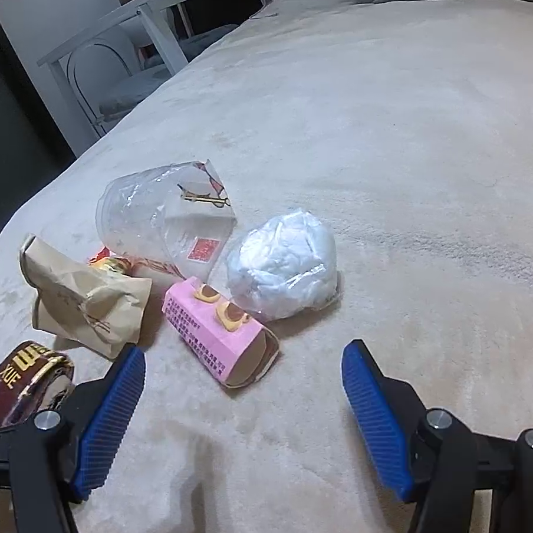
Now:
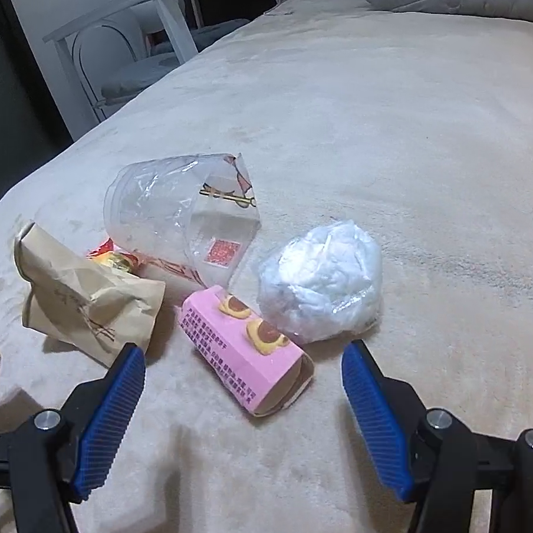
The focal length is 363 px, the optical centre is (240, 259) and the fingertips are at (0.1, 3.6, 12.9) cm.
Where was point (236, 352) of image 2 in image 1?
[208, 331]
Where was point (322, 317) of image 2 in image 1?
[278, 295]
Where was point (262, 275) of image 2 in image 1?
[230, 264]
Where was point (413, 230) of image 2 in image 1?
[372, 212]
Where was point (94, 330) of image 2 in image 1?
[92, 324]
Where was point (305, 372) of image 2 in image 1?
[271, 347]
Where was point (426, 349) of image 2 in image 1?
[383, 320]
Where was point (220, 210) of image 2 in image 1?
[198, 212]
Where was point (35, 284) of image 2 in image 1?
[40, 290]
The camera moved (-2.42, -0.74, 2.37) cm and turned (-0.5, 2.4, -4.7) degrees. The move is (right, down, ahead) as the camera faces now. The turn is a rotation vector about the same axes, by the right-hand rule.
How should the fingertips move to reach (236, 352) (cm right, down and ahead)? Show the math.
Match in image 1: (208, 331)
Lens distortion: small
With the camera's turn undone = (208, 331) rotated by (0.5, -2.4, 4.7) degrees = (187, 325)
Disparity in x = 187 - 236 = -49 px
Pixels from centre = 187 - 240 = -53 px
Depth = (focal length * move right - pixels from centre * move ahead) / disparity = (363 * (-2.42) - (-53) * 2.37) / (-49) = (-878.46 - (-125.61)) / (-49) = -752.85 / (-49) = 15.4 cm
Right of the camera = (x - centre x) * depth / focal length = (236 - 240) * 15.4 / 363 = -0.2 cm
Down from the camera = (y - centre y) * depth / focal length = (352 - 259) * 15.4 / 363 = 3.9 cm
Offset = (right, down, depth) - fingertips = (-0.2, 3.9, 15.4) - (0.1, 3.6, 12.9) = (-0.3, 0.3, 2.5) cm
Between the fingers? no
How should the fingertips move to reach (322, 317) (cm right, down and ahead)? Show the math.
Match in image 1: (278, 295)
Lens distortion: small
With the camera's turn undone = (278, 295) rotated by (0.5, -2.4, 4.7) degrees = (260, 294)
Disparity in x = 260 - 322 = -62 px
Pixels from centre = 260 - 240 = 20 px
Depth = (focal length * move right - pixels from centre * move ahead) / disparity = (363 * (-2.42) - 20 * 2.37) / (-62) = (-878.46 - 47.4) / (-62) = -925.86 / (-62) = 14.9 cm
Right of the camera = (x - centre x) * depth / focal length = (322 - 240) * 14.9 / 363 = 3.4 cm
Down from the camera = (y - centre y) * depth / focal length = (317 - 259) * 14.9 / 363 = 2.4 cm
Offset = (right, down, depth) - fingertips = (3.4, 2.4, 14.9) - (0.1, 3.6, 12.9) = (3.3, -1.2, 2.0) cm
Between the fingers? no
